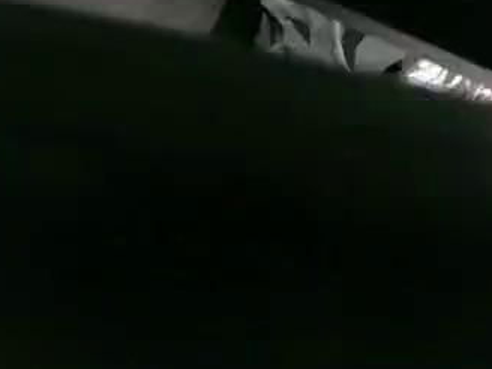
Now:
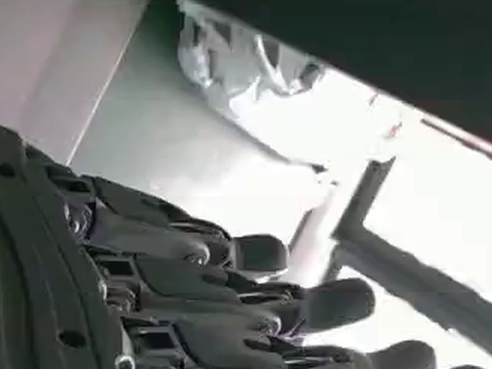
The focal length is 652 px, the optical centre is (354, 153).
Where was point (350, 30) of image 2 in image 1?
[453, 5]
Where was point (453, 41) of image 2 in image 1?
out of view
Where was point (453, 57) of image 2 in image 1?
out of view
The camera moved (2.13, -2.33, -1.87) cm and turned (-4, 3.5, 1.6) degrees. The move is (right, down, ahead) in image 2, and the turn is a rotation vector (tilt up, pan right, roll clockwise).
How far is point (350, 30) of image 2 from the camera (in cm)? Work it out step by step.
Match in image 1: (453, 5)
Lens distortion: small
With the camera's turn undone = (453, 5) rotated by (4, -3.5, -1.6) degrees = (409, -45)
Shift in y = -45 − 30 = -75 px
Pixels from centre = -45 − 153 = -198 px
Depth = (focal length × move down − pixels from centre × move ahead) ÷ shift = (652 × (-2.33) − (-198) × (-1.87)) ÷ (-75) = (-1519.16 − 370.26) ÷ (-75) = -1889.42 ÷ (-75) = 25.2 cm
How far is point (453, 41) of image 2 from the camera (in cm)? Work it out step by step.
Match in image 1: out of view, so can't triangulate
Depth by eye ≈ 23.3 cm
